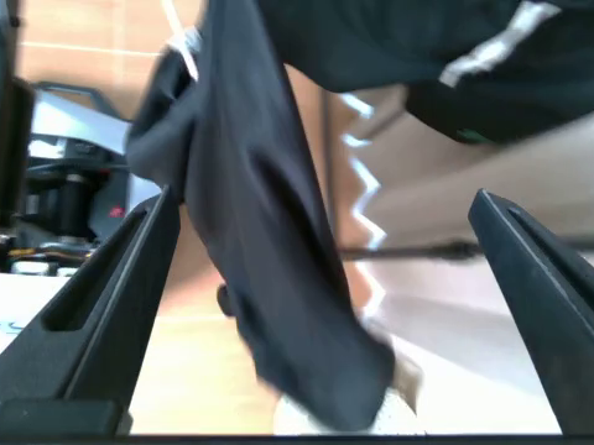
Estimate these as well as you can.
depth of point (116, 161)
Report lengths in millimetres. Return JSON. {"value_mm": 978}
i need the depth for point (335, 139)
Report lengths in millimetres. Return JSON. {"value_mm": 1377}
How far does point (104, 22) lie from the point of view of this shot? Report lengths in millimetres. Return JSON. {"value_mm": 1136}
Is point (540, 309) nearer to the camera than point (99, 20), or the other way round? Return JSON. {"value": "point (540, 309)"}
